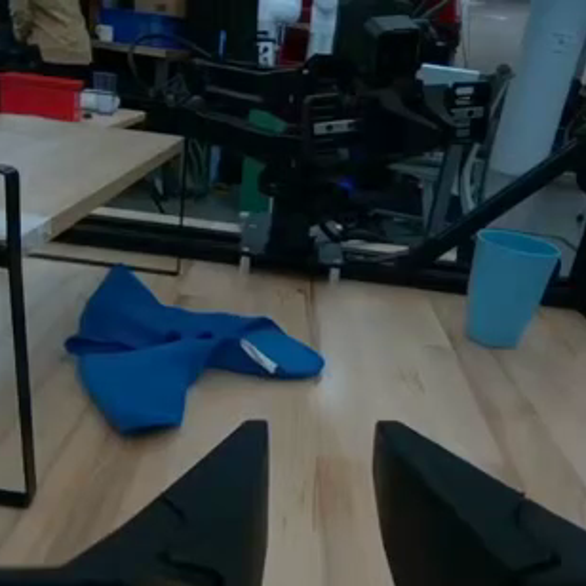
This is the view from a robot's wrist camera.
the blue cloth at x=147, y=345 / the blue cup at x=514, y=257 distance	344 millimetres.
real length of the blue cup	119 millimetres.
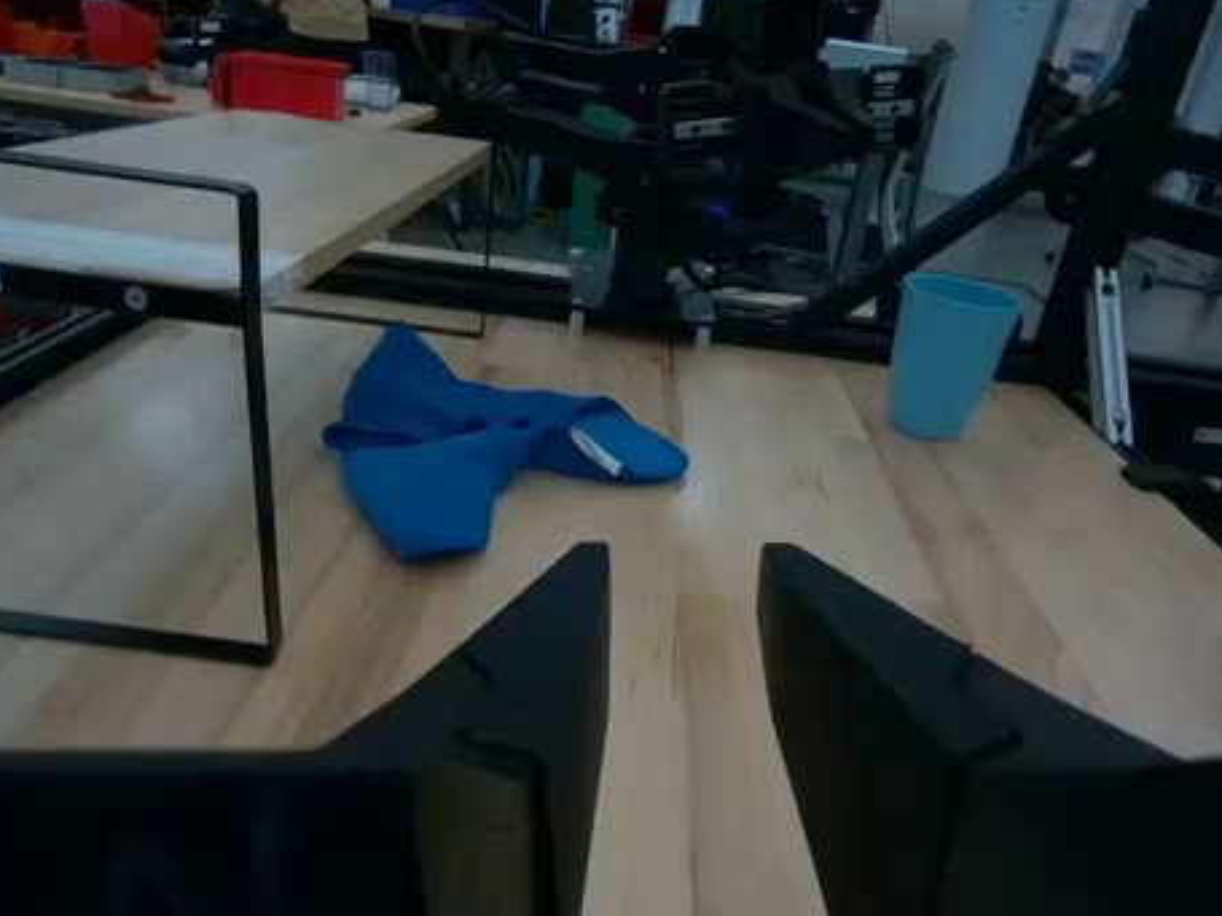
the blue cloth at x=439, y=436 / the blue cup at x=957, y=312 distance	344 millimetres.
